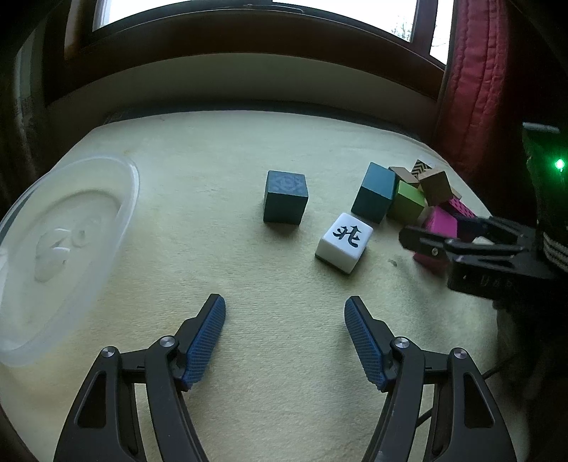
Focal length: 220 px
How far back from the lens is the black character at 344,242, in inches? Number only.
5.5
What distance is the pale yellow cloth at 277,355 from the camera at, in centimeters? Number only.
10.7
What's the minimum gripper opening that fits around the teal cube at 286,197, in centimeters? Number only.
3.0
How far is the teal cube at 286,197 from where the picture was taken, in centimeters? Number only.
15.1
